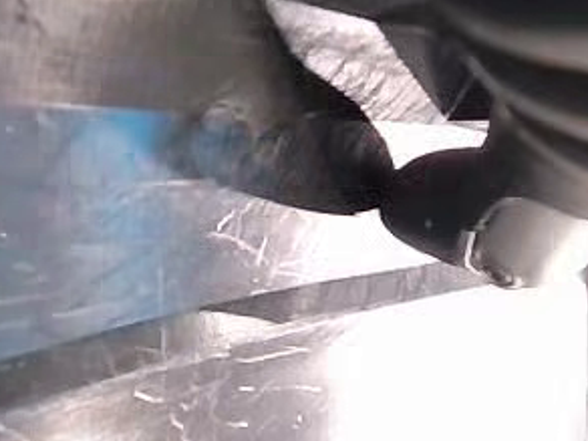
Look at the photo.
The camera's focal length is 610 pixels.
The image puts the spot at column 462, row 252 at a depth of 3.8 in.
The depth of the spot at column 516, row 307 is 5.9 in.
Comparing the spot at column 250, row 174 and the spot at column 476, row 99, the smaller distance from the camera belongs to the spot at column 250, row 174.
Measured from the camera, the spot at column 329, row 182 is 4.1 in away.
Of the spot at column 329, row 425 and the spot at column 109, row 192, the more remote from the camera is the spot at column 329, row 425.
